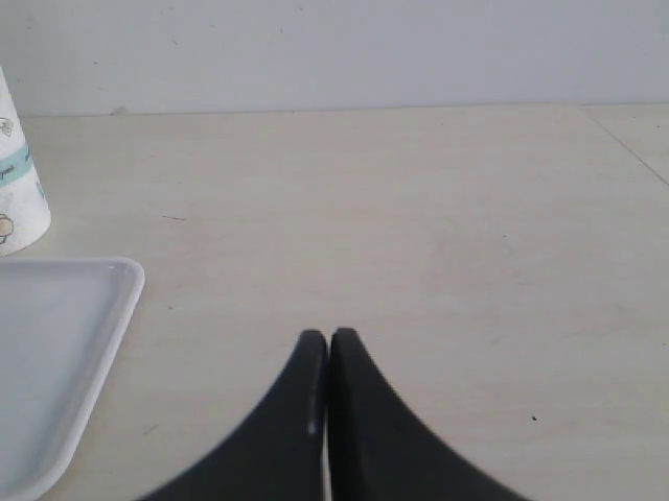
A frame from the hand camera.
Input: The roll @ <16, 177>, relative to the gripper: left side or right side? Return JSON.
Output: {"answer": "left"}
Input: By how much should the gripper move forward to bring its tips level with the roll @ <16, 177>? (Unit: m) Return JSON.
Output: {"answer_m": 0.293}
